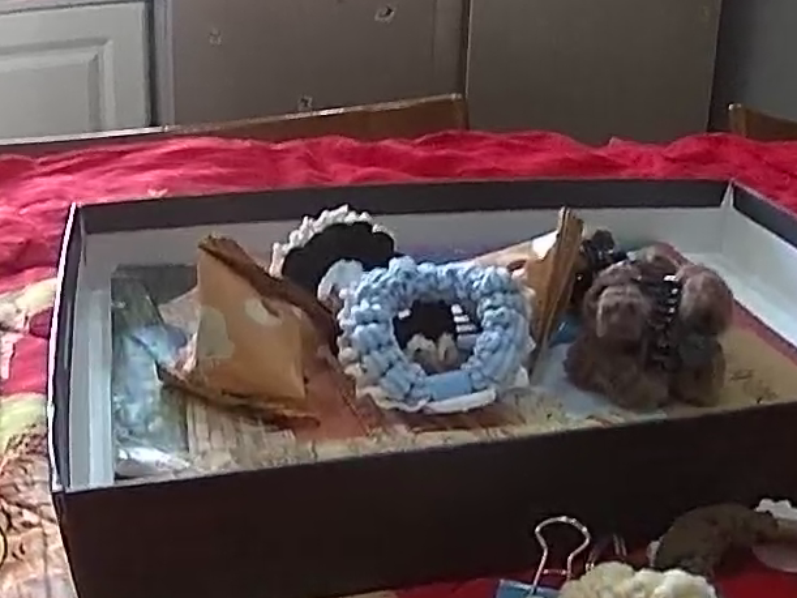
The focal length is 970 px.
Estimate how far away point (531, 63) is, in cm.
144.8
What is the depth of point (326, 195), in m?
0.411
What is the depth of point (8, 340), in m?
0.367
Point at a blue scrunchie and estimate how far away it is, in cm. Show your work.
Pixel: (495, 300)
Endpoints: (339, 333), (530, 333)
Size in the image = 530 - 339 = 191 px
True size: about 6.1 cm
Distance from the camera = focal length * true size / size in the image = 970 * 6.1 / 191 = 31.0 cm
